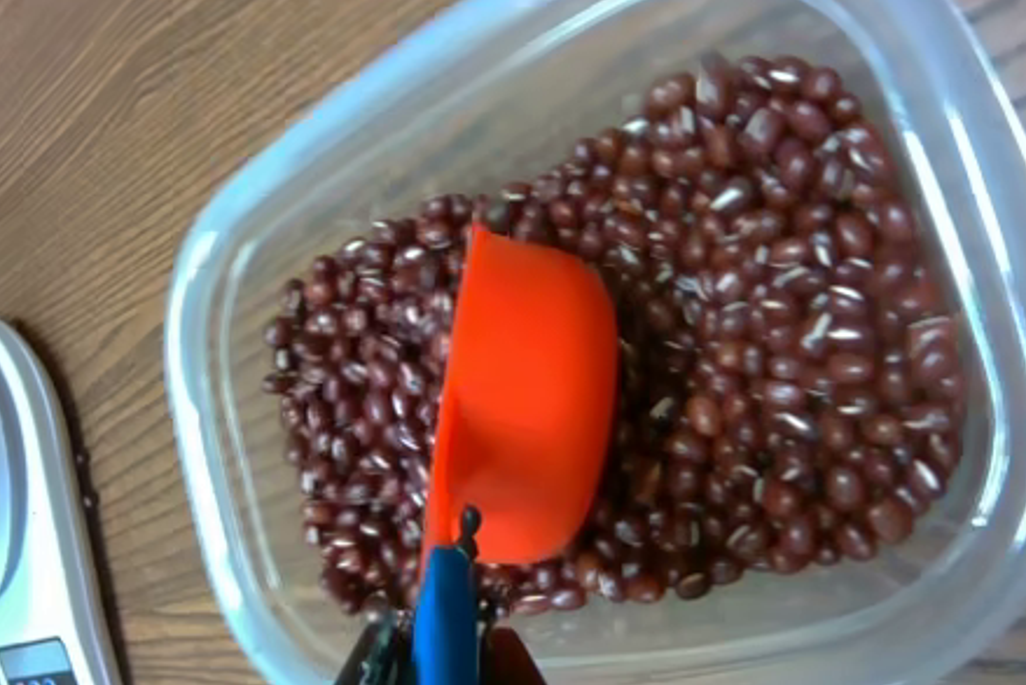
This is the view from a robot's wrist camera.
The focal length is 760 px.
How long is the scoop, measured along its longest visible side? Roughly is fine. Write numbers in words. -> six centimetres
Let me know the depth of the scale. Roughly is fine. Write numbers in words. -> thirty-four centimetres
